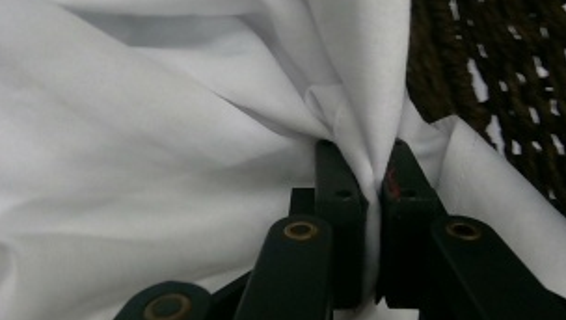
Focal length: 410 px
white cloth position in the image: (155, 110)
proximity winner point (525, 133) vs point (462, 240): point (462, 240)
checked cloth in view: No.
